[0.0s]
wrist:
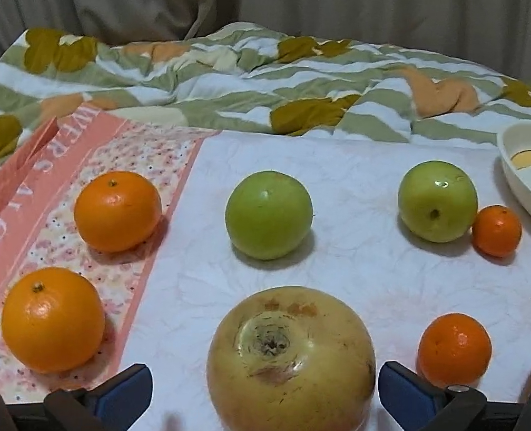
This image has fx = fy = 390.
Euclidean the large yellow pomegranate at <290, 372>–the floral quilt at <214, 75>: 87 centimeters.
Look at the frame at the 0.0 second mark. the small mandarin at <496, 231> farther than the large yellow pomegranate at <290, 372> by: 11 centimeters.
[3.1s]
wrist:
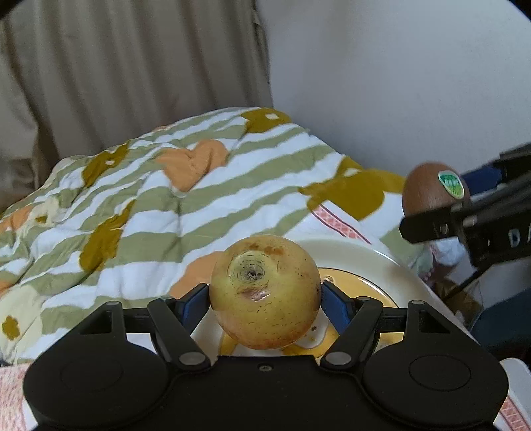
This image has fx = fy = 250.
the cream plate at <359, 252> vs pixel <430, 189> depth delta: 9 centimeters.
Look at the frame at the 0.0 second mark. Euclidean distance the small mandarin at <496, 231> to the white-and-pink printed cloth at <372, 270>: 9 centimeters.
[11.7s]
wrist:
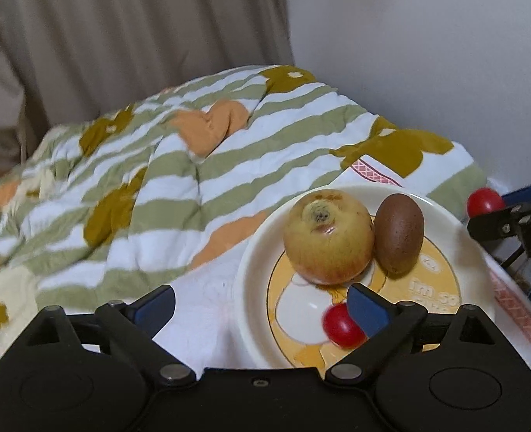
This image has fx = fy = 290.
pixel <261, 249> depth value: 23 centimeters.
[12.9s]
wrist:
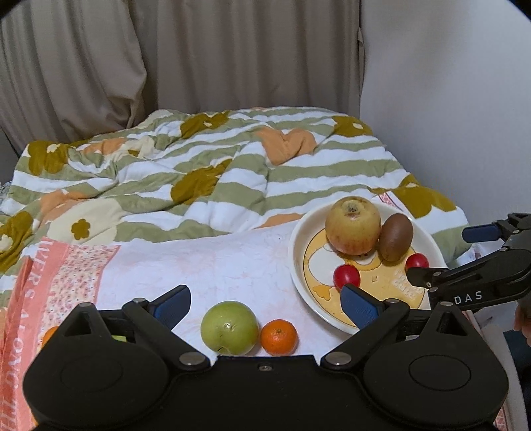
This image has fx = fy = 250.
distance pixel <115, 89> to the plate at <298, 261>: 121 centimeters.
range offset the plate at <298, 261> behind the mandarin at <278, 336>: 7 centimeters.
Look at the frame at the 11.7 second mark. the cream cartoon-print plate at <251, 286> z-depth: 21 centimeters.
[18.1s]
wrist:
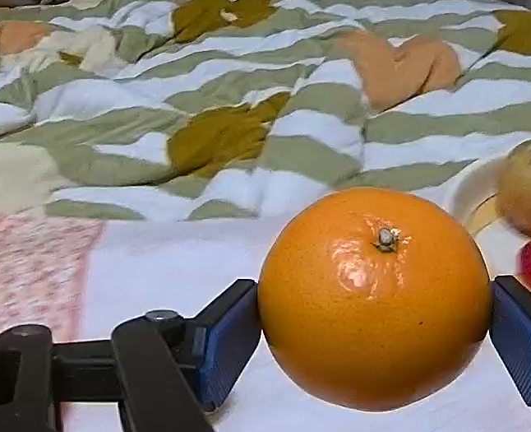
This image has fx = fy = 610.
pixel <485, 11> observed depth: 121 centimeters.
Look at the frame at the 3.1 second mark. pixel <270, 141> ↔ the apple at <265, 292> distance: 70 centimeters.
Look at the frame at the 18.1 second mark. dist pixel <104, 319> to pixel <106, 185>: 44 centimeters.
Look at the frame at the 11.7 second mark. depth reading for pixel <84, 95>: 99 centimeters.
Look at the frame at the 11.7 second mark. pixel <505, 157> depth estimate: 53 centimeters.
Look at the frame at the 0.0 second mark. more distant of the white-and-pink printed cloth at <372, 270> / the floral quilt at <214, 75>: The floral quilt.
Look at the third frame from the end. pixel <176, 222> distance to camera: 52 centimeters.
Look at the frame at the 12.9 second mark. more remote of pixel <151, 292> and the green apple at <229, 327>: Pixel <151, 292>.
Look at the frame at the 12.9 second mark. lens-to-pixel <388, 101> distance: 93 centimeters.
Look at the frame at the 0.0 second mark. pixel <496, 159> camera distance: 33 centimeters.
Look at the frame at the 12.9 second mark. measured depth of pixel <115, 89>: 88 centimeters.
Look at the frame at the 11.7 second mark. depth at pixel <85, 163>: 77 centimeters.
